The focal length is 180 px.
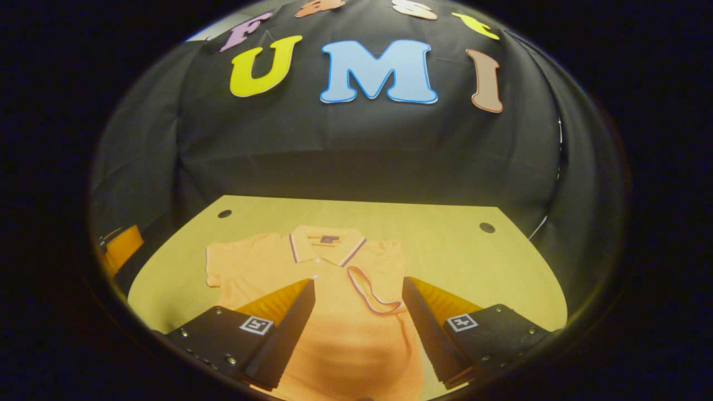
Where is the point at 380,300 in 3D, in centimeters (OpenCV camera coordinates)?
(3.6, 16.3, 23.2)

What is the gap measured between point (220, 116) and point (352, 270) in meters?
0.754

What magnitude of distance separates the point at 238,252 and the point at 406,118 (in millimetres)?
585

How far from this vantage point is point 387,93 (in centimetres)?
41.0

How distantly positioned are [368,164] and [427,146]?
0.191 meters

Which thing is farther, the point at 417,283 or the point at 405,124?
the point at 405,124

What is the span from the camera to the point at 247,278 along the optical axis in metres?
0.264

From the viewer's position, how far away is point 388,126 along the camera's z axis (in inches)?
18.06

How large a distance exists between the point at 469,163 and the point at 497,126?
193 millimetres

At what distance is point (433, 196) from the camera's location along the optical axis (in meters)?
0.553

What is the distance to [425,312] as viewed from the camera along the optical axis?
8.7 cm

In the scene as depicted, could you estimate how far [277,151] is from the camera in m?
0.521

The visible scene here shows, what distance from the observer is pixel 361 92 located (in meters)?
0.417

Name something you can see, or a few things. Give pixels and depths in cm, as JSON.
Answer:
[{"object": "counter", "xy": [445, 245], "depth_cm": 36.8}, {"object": "orange shirt", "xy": [345, 311], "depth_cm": 22.8}]

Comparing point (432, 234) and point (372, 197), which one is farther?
point (372, 197)

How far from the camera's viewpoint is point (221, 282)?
0.240 metres

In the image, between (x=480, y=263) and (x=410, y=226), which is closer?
(x=480, y=263)

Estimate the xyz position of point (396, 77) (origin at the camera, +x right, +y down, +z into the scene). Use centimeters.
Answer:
(11.7, -42.2, 37.8)
